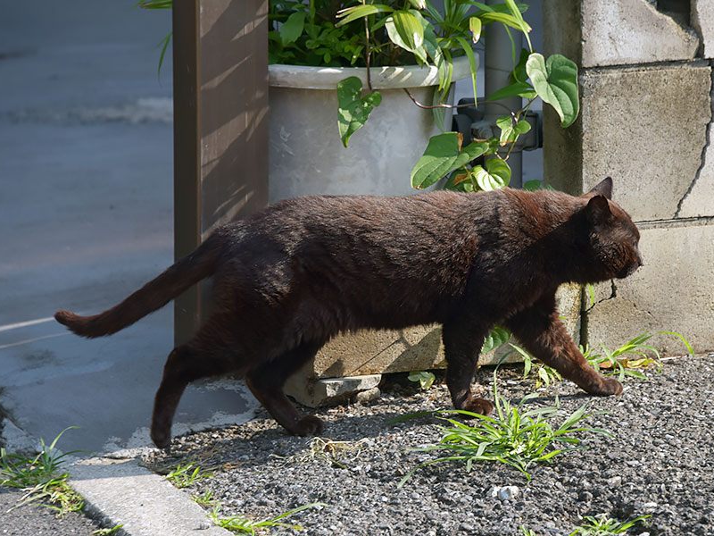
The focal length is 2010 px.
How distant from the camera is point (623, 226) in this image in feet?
23.6

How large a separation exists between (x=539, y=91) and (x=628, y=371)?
4.39 feet

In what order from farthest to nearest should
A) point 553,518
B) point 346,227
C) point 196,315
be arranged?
1. point 196,315
2. point 346,227
3. point 553,518

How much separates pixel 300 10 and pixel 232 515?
2.69 meters

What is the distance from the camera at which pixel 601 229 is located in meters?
7.10

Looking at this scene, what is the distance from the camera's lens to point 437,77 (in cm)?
780

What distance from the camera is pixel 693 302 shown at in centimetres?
861

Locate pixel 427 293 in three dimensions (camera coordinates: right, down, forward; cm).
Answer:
(25, 9, 704)

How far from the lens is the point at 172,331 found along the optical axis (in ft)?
31.4

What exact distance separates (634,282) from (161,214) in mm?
5469

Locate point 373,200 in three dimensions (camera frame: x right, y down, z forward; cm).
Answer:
(6, -24, 711)

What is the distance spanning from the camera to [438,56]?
299 inches

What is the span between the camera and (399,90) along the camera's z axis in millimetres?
7792

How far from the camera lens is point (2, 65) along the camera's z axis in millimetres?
23163

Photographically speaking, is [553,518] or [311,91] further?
[311,91]

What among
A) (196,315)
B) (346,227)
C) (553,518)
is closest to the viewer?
(553,518)

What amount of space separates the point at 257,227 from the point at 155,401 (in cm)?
70

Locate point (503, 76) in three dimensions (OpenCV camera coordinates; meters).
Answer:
(0.61, -0.80, 8.35)

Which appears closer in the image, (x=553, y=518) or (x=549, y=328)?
(x=553, y=518)

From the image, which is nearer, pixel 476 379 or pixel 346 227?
pixel 346 227

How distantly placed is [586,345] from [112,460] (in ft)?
7.72

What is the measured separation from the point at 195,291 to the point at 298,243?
1.43 metres

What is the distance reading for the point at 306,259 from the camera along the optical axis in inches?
266
